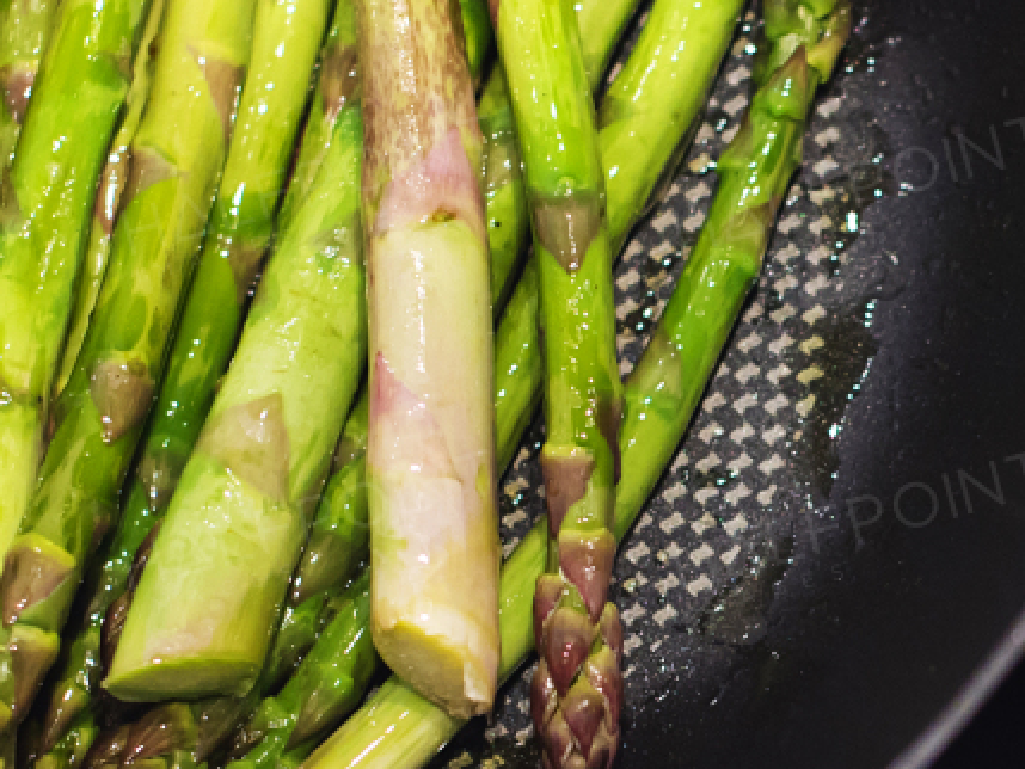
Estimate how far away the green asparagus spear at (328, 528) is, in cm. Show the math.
Edges: (366, 403), (267, 694)
Real size ≈ 3.3 cm
Size in the image = √((366 − 267)² + (694 − 403)²) = 307 px
Focal length ≈ 5070 px
Distance = focal length × real size ÷ size in the image = 5070 × 3.3 ÷ 307 = 54.5 cm
